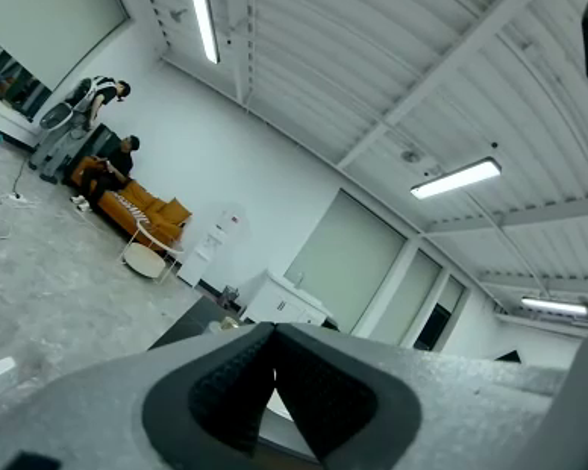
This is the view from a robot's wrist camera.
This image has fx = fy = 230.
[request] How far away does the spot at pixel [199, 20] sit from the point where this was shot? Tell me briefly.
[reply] Looking through the camera, the spot at pixel [199, 20] is about 1.72 meters away.
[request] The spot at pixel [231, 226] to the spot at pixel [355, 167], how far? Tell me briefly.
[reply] distance from the spot at pixel [231, 226] to the spot at pixel [355, 167] is roughly 2.17 meters
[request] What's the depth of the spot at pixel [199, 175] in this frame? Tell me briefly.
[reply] Measured from the camera, the spot at pixel [199, 175] is 3.32 meters away.
